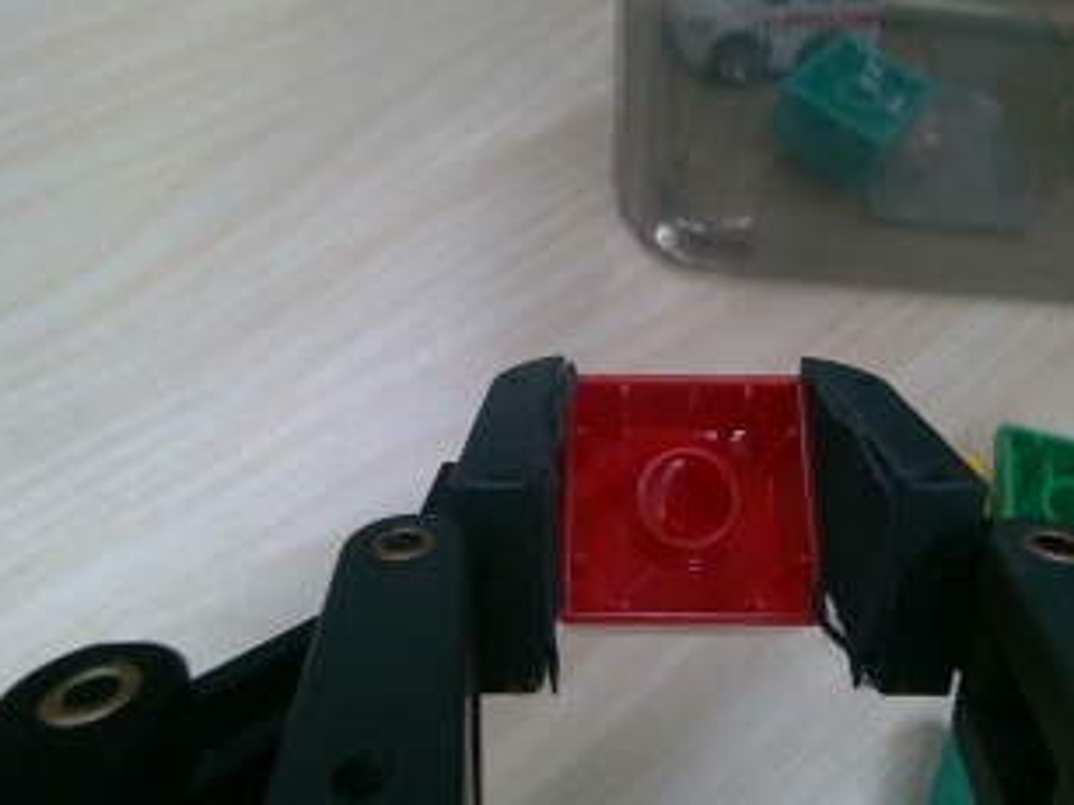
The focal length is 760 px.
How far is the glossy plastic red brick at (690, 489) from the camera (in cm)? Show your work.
Physical size ≈ 3.4 cm
Opposite edges: (690, 376), (690, 621)
Apparent size = 621 - 376 = 245 px
Depth = focal length · physical size / apparent size = 760 · 3.4 / 245 = 10.5 cm
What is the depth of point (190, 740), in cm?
6.0
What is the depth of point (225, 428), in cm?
18.0
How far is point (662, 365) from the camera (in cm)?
19.7
